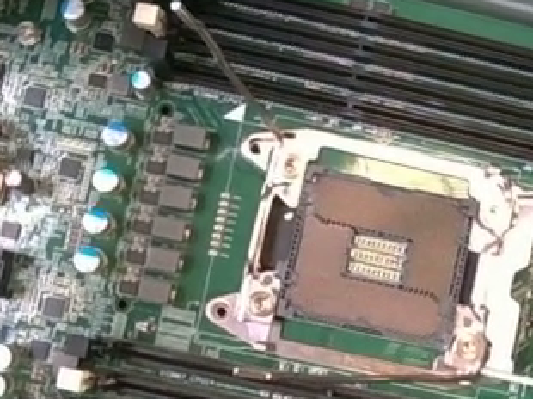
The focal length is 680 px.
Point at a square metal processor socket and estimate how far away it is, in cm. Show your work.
Pixel: (377, 262)
Edge pixels: (296, 241), (464, 273)
Size in pixels = sqrt((464 - 296)**2 + (273 - 241)**2) = 171 px
Physical size ~ 5.7 cm
Distance = focal length * physical size / size in pixels = 680 * 5.7 / 171 = 22.7 cm
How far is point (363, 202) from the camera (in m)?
0.23
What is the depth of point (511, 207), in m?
0.23
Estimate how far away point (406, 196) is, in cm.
22.9
